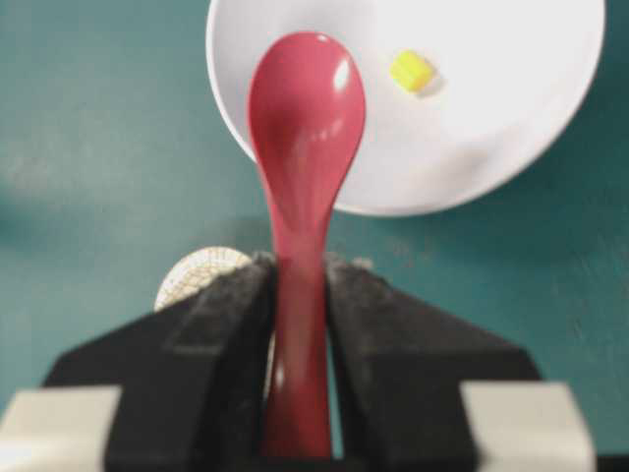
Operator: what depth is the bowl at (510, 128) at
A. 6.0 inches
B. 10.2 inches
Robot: B.
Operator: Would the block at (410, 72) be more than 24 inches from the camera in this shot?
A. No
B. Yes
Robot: A.
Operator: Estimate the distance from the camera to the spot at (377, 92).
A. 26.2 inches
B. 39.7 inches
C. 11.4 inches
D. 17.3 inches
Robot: C.
